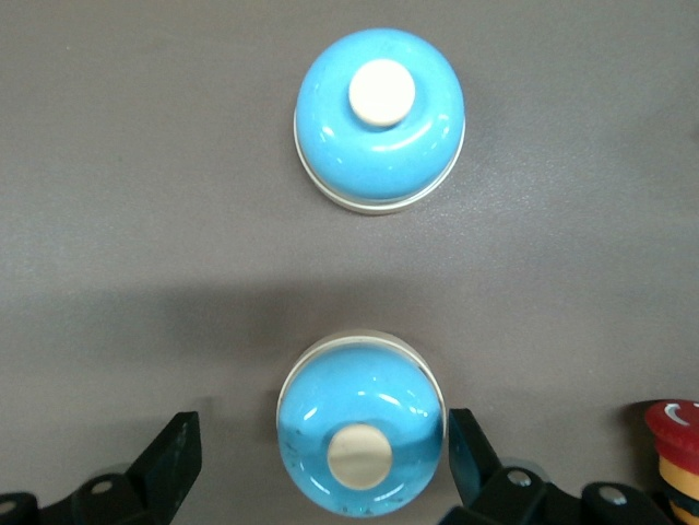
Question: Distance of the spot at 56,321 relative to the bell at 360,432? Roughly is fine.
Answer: Around 13 cm

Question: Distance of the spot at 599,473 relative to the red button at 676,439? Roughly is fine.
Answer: Around 4 cm

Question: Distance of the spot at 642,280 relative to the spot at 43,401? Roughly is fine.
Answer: Around 25 cm

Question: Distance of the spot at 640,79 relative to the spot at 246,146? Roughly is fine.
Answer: Around 16 cm

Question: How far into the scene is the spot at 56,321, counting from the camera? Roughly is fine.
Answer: Around 17 cm

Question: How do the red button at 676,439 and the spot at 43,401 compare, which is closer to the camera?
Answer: The red button at 676,439

